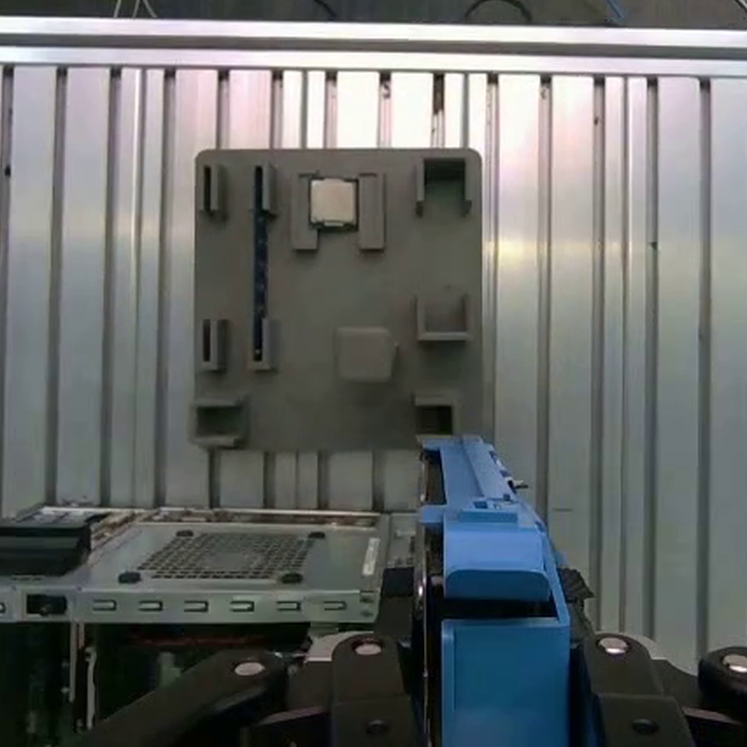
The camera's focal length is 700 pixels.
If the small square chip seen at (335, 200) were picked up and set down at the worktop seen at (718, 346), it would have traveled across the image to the right.
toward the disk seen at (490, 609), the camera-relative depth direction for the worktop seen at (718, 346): closer
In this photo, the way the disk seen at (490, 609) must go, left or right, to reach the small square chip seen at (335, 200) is left.
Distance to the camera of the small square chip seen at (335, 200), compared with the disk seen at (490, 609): farther.
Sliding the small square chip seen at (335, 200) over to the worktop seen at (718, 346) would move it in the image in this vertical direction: down.
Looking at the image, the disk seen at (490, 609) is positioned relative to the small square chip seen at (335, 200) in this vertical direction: down.
